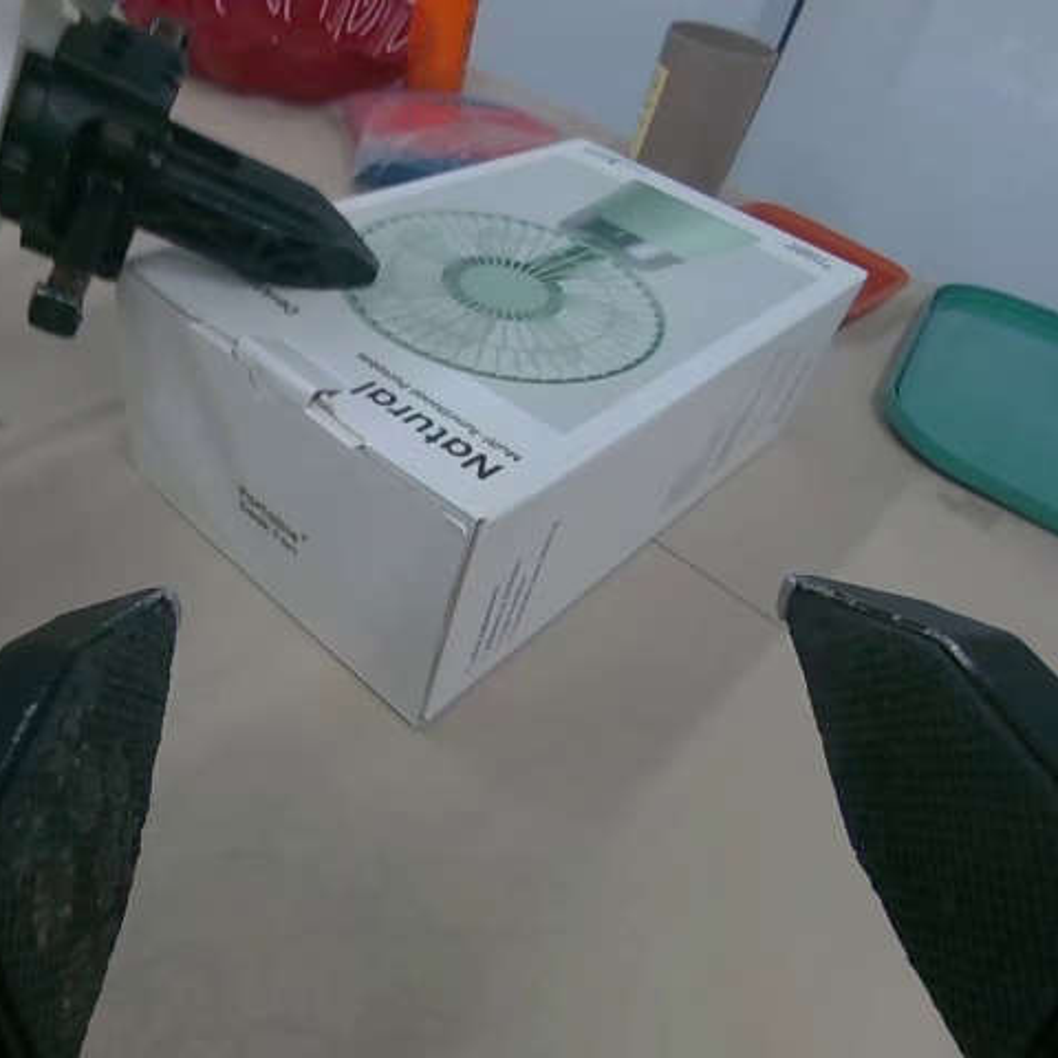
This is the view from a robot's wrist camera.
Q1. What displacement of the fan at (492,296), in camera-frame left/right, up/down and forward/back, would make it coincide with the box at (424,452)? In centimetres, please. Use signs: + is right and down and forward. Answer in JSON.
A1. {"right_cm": -2.4, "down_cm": 5.7, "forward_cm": -6.4}

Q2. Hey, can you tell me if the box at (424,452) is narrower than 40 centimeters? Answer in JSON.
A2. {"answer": true}

